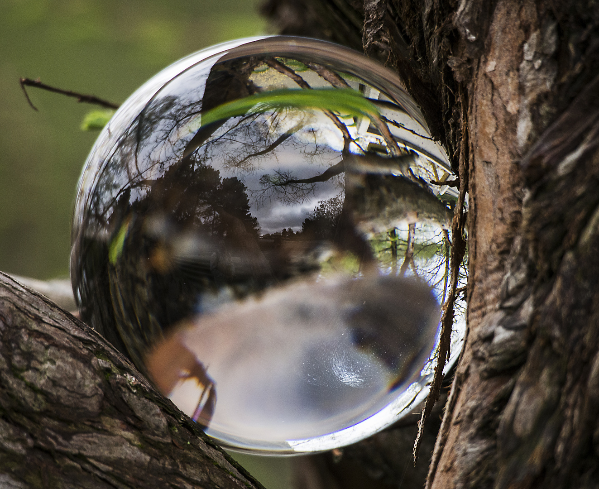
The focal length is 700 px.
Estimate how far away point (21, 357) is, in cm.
10.6
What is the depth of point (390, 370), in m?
0.129
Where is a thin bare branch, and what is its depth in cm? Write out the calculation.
Position in the image: (63, 92)
Edge pixels: (21, 85), (118, 105)
Apparent span = √((118 − 21)² + (105 − 85)²) = 99 px
Real span ≈ 2.5 cm
Distance = focal length × real span ÷ apparent span = 700 × 2.5 ÷ 99 = 17.7 cm
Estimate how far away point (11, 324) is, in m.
0.108
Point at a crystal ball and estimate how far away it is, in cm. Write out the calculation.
Position in the image: (268, 243)
Edge pixels: (217, 45), (322, 447)
Apparent span = √((322 − 217)² + (447 − 45)²) = 415 px
Real span ≈ 7.3 cm
Distance = focal length × real span ÷ apparent span = 700 × 7.3 ÷ 415 = 12.3 cm
